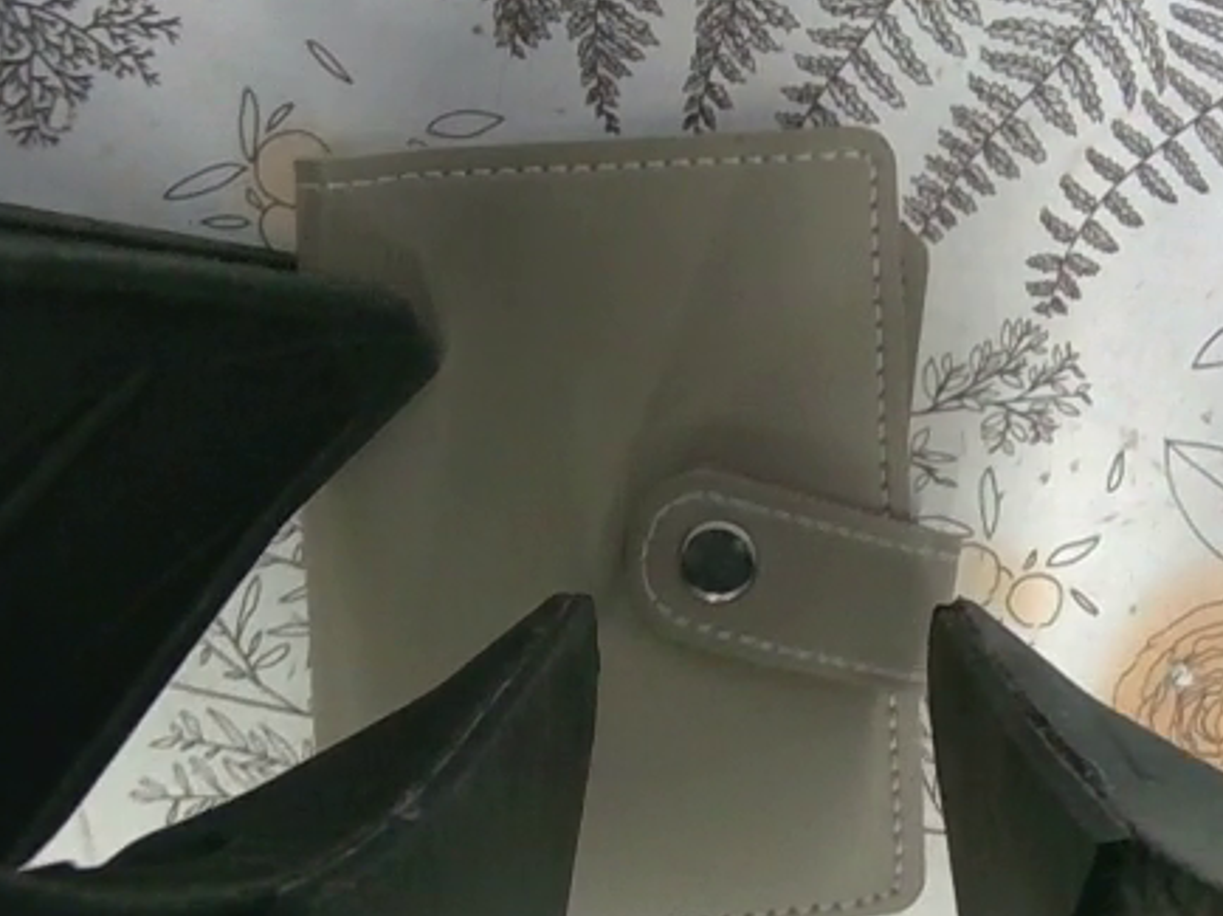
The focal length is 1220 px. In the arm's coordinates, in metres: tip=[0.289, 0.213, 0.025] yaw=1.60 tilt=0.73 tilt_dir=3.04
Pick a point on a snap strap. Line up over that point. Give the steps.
Snap strap: pixel (784, 579)
Going straight down, the gripper lands at: (757, 620)
Gap right in the picture ≈ 0.004 m
Gap up in the picture ≈ 0.005 m
Picture right, in the arm's axes = (cos(yaw), sin(yaw)) = (cos(1.60), sin(1.60)) = (-0.029, 1.000)
Picture up, in the arm's axes = (-sin(yaw), cos(yaw)) = (-1.000, -0.029)
Move = gap right × picture right + gap up × picture up = 0.004 × (-0.029, 1.000) + 0.005 × (-1.000, -0.029) = (-0.005, 0.004) m
Goal = tip + move = (0.289, 0.213) + (-0.005, 0.004) = (0.284, 0.217) m
Length of the move = √((-0.005)² + 0.004²) = 0.006 m
Lined up already (within 0.02 m)? 0.006 < 0.02, so yes
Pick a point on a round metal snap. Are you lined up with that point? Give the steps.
Round metal snap: pixel (717, 548)
Going straight down, the gripper lands at: (757, 620)
Gap right in the picture ≈ -0.005 m
Gap up in the picture ≈ 0.009 m
Picture right, in the arm's axes = (cos(yaw), sin(yaw)) = (cos(1.60), sin(1.60)) = (-0.029, 1.000)
Picture up, in the arm's axes = (-sin(yaw), cos(yaw)) = (-1.000, -0.029)
Move = gap right × picture right + gap up × picture up = -0.005 × (-0.029, 1.000) + 0.009 × (-1.000, -0.029) = (-0.009, -0.005) m
Goal = tip + move = (0.289, 0.213) + (-0.009, -0.005) = (0.280, 0.208) m
Length of the move = √((-0.009)² + (-0.005)²) = 0.010 m
Lined up (within 0.02 m)? 0.010 < 0.02, so yes
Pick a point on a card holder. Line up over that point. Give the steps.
Card holder: pixel (643, 452)
Going straight down, the gripper lands at: (757, 620)
Gap right in the picture ≈ -0.013 m
Gap up in the picture ≈ 0.021 m
Picture right, in the arm's axes = (cos(yaw), sin(yaw)) = (cos(1.60), sin(1.60)) = (-0.029, 1.000)
Picture up, in the arm's axes = (-sin(yaw), cos(yaw)) = (-1.000, -0.029)
Move = gap right × picture right + gap up × picture up = -0.013 × (-0.029, 1.000) + 0.021 × (-1.000, -0.029) = (-0.021, -0.014) m
Goal = tip + move = (0.289, 0.213) + (-0.021, -0.014) = (0.268, 0.199) m
Length of the move = √((-0.021)² + (-0.014)²) = 0.025 m
Lined up already (within 0.02 m)? 0.025 ≥ 0.02, so no
